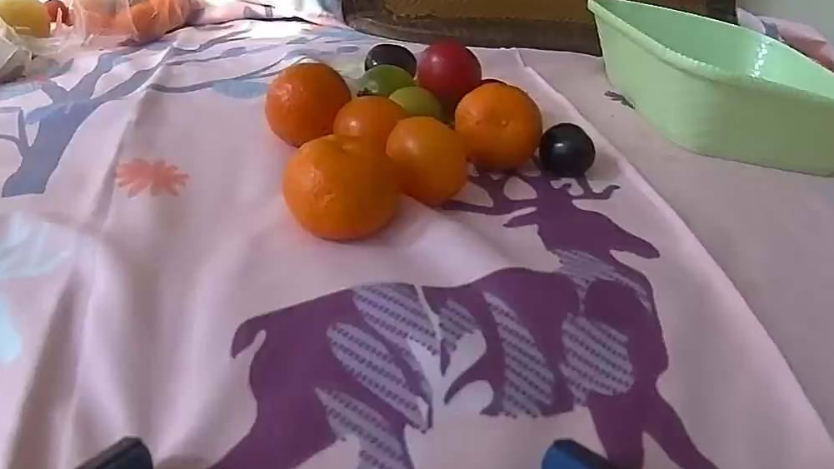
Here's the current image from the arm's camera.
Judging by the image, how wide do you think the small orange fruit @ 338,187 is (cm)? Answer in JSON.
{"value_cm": 4.1}

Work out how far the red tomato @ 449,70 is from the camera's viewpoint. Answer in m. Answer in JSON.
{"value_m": 0.268}

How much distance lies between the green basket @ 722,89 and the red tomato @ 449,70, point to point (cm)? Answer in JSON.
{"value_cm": 14.2}

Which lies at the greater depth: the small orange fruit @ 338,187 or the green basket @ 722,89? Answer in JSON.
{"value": "green basket"}

